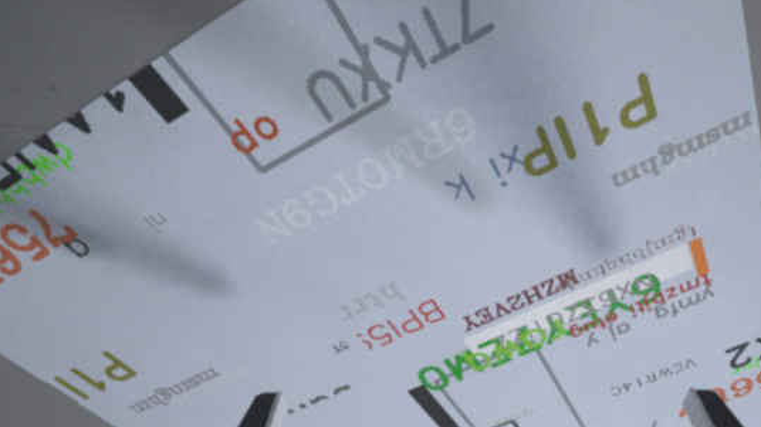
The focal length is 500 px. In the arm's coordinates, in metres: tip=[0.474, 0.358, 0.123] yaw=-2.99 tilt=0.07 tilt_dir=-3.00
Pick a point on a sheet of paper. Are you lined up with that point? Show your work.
Sheet of paper: pixel (429, 254)
Spot straight below the gripper: (469, 315)
Error right in the picture ≈ -0.012 m
Error up in the picture ≈ 0.023 m
Picture right, in the arm's axes = (cos(yaw), sin(yaw)) = (cos(-2.99), sin(-2.99)) = (-0.989, -0.151)
Picture up, in the arm's axes = (-sin(yaw), cos(yaw)) = (0.151, -0.989)
Move = error right × picture right + error up × picture up = -0.012 × (-0.989, -0.151) + 0.023 × (0.151, -0.989) = (0.015, -0.021) m
Goal = tip + move = (0.474, 0.358) + (0.015, -0.021) = (0.489, 0.337) m
Distance to move = √(0.015² + (-0.021)²) = 0.026 m
Lined up (within 0.02 m)? 0.026 ≥ 0.02, so no
